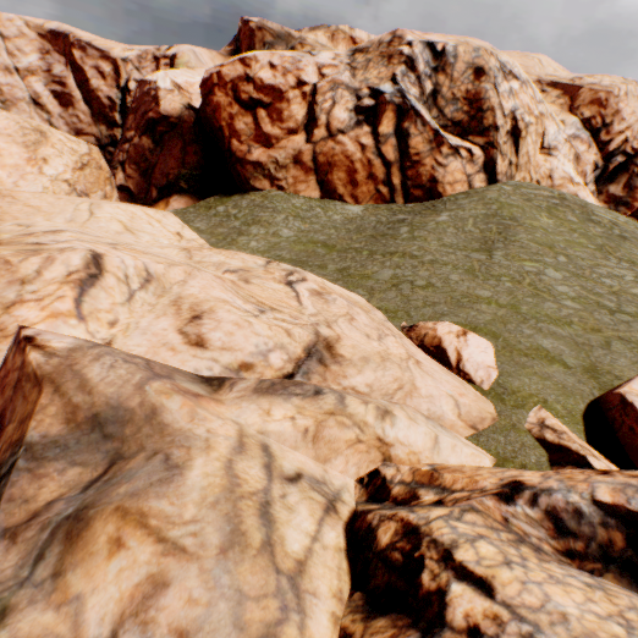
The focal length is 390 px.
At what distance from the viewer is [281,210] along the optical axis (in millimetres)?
30606

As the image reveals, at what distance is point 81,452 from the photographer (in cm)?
550

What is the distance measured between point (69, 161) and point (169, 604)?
26843 mm

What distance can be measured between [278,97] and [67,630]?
120 feet

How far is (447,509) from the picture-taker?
4788mm

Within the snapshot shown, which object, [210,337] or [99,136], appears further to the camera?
[99,136]

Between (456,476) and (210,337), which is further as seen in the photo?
(210,337)

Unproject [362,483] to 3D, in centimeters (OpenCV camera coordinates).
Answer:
(79, 293, 686)

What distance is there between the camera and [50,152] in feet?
76.5

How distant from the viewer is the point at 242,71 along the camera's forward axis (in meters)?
32.9

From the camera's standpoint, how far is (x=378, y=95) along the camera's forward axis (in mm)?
31926

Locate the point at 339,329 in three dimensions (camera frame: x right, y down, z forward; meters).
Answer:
(0.63, 0.32, 11.54)

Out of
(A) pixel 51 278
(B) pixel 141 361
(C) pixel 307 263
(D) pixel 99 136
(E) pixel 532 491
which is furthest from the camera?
(D) pixel 99 136

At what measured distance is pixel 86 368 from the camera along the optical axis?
21.0ft

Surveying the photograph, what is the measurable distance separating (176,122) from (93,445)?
129 feet

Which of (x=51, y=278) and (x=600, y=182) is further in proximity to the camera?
(x=600, y=182)

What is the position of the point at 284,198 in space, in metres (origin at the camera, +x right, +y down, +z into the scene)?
(-2.74, -9.77, 32.28)

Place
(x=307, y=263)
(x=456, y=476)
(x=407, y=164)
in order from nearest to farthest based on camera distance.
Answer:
(x=456, y=476) < (x=307, y=263) < (x=407, y=164)

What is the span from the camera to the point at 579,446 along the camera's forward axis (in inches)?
341

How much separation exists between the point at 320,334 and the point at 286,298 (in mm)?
2116

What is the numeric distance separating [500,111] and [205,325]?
35.8m

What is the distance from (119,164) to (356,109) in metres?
24.2

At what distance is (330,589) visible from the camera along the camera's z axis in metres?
4.34
